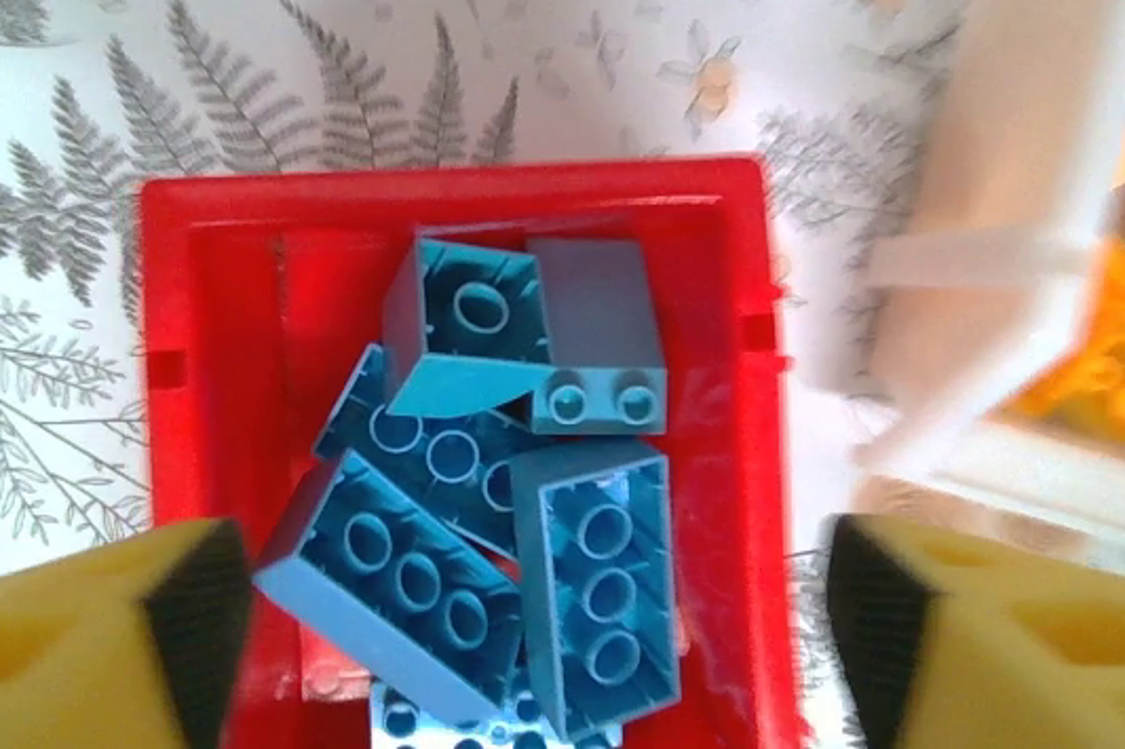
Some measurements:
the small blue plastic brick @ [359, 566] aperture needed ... 3 centimeters
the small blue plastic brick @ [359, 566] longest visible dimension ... 7 centimeters
